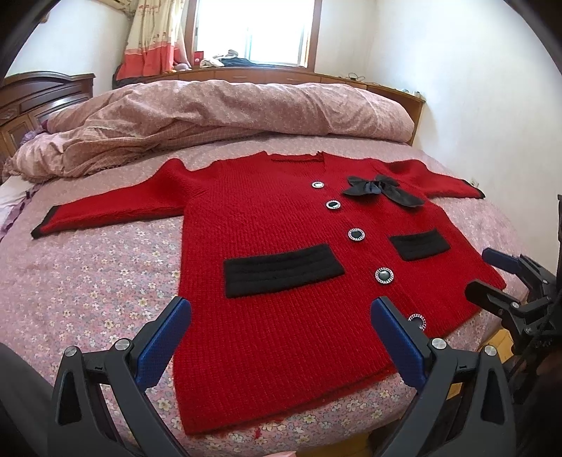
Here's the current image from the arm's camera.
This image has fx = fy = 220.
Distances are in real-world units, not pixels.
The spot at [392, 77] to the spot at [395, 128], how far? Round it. Best guess: 1.96 meters.
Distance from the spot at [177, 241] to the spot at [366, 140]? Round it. Straight line: 0.66 meters.
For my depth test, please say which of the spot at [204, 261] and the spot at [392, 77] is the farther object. The spot at [392, 77] is deeper.
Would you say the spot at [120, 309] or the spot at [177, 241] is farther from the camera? The more distant is the spot at [177, 241].
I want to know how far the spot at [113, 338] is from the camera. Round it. About 0.13 meters.
